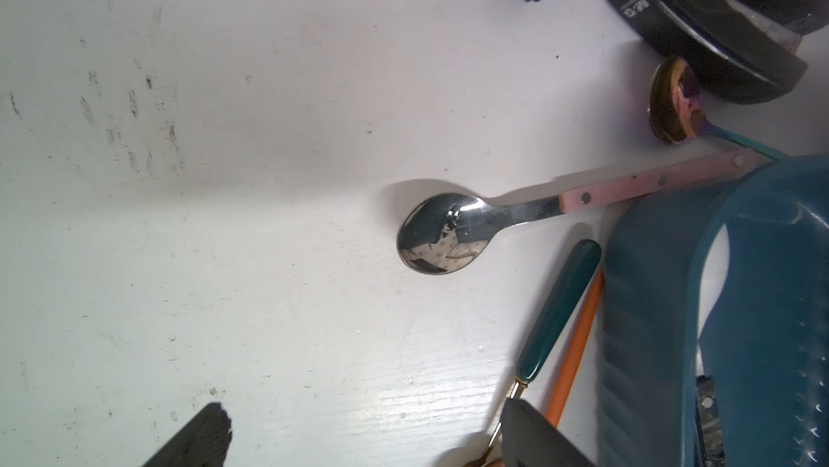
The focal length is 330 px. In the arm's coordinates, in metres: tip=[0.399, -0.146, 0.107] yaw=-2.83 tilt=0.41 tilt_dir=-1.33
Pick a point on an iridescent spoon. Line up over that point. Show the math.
Iridescent spoon: pixel (675, 113)
Spot straight below the gripper: (364, 313)
Gap right in the picture ≈ 0.168 m
Gap up in the picture ≈ 0.104 m
Picture right, in the arm's axes = (cos(yaw), sin(yaw)) = (cos(-2.83), sin(-2.83)) = (-0.952, -0.307)
Picture up, in the arm's axes = (-sin(yaw), cos(yaw)) = (0.307, -0.952)
Move = gap right × picture right + gap up × picture up = 0.168 × (-0.952, -0.307) + 0.104 × (0.307, -0.952) = (-0.128, -0.151) m
New position = tip + move = (0.399, -0.146) + (-0.128, -0.151) = (0.271, -0.297) m
Distance to move = √((-0.128)² + (-0.151)²) = 0.198 m
Lined up already (within 0.02 m)? 0.198 ≥ 0.02, so no
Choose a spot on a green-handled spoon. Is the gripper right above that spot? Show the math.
Green-handled spoon: pixel (539, 348)
Spot straight below the gripper: (364, 313)
Gap right in the picture ≈ 0.101 m
Gap up in the picture ≈ -0.018 m
Picture right, in the arm's axes = (cos(yaw), sin(yaw)) = (cos(-2.83), sin(-2.83)) = (-0.952, -0.307)
Picture up, in the arm's axes = (-sin(yaw), cos(yaw)) = (0.307, -0.952)
Move = gap right × picture right + gap up × picture up = 0.101 × (-0.952, -0.307) + (-0.018) × (0.307, -0.952) = (-0.102, -0.014) m
New position = tip + move = (0.399, -0.146) + (-0.102, -0.014) = (0.297, -0.160) m
Distance to move = √((-0.102)² + (-0.014)²) = 0.103 m
Lined up (within 0.02 m)? 0.103 ≥ 0.02, so no
